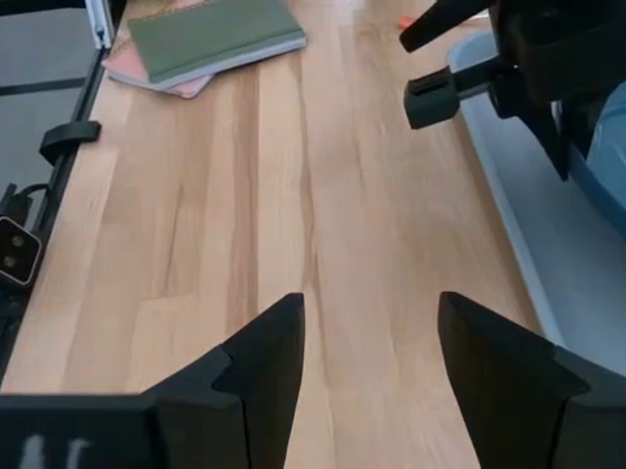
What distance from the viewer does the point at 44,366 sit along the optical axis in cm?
29.5

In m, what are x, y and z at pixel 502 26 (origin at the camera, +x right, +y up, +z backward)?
(0.104, 0.114, -0.225)

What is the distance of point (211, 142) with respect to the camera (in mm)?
399

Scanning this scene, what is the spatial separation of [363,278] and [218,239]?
119 millimetres

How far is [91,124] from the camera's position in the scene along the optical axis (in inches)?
16.62

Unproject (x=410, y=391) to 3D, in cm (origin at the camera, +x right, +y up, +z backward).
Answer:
(6.1, -9.8, -26.0)

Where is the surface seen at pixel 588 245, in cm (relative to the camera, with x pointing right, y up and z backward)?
(20.3, -0.8, -30.0)

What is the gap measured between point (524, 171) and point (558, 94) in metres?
0.136

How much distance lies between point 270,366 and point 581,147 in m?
0.276

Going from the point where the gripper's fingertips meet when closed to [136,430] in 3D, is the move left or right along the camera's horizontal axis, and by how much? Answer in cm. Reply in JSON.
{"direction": "left", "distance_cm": 3.0}

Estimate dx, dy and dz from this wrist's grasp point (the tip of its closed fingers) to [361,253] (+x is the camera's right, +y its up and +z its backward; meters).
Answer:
(0.023, 0.005, -0.209)

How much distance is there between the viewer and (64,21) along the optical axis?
2.081 m

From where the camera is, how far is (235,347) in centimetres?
7.4

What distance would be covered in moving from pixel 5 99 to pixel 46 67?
0.753 ft

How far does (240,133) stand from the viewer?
401 mm

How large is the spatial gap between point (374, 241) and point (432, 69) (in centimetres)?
21.5

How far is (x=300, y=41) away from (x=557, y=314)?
36.6 centimetres

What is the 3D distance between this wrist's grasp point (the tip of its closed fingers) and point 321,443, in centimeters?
17.7

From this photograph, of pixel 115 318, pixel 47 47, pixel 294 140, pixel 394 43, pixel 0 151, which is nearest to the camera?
pixel 115 318

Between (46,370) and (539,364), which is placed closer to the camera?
(539,364)

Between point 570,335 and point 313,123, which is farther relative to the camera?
point 313,123

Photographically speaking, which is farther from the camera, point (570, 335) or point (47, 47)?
point (47, 47)

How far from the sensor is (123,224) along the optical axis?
356mm

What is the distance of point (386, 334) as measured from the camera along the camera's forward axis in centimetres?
28.2

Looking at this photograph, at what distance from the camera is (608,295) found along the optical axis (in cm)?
27.8

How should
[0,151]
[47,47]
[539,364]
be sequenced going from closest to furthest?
[539,364], [0,151], [47,47]

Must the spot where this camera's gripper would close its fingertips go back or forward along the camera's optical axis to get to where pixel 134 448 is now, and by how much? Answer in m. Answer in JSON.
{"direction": "back", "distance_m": 0.072}
